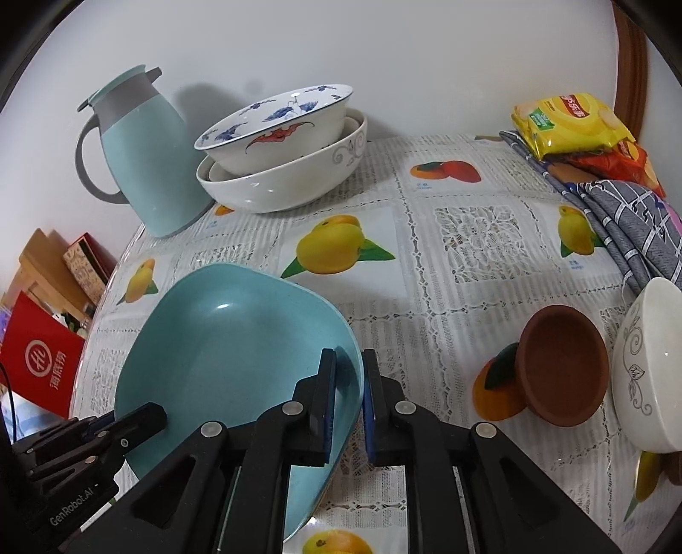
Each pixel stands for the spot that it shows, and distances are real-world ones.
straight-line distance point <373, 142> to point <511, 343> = 31.9 cm
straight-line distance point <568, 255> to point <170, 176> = 43.7 cm
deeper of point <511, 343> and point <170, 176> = Point <170, 176>
